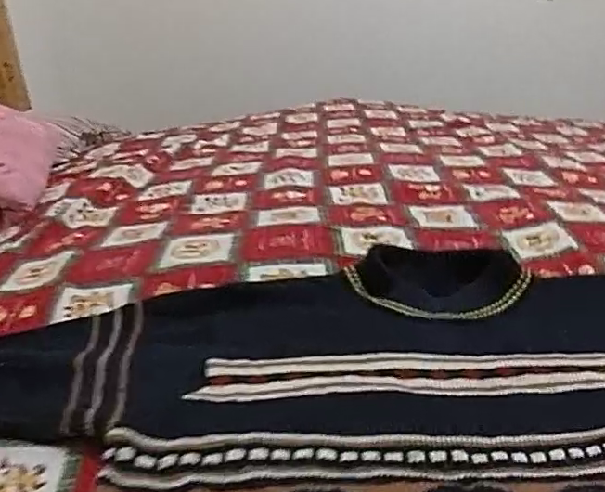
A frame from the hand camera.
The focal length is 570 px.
For this image, determine the depth of the spot at pixel x=366, y=323. (in mm) Roughly is fine. Reply in plain English. That's 443 mm.
Which one's nearer, the spot at pixel x=212, y=459 or the spot at pixel x=113, y=144? Reply in plain English. I'd say the spot at pixel x=212, y=459.
Which is farther away in this picture, the spot at pixel x=477, y=420 or the spot at pixel x=323, y=39? Reply in plain English. the spot at pixel x=323, y=39
What's farther from the viewpoint: the spot at pixel x=243, y=481 or the spot at pixel x=281, y=369? Reply in plain English. The spot at pixel x=281, y=369 is the farther one.
The spot at pixel x=113, y=144 to the spot at pixel x=477, y=420, how far? (in mm) Roughly is fine. Reply in plain English. I'd say 1202 mm.
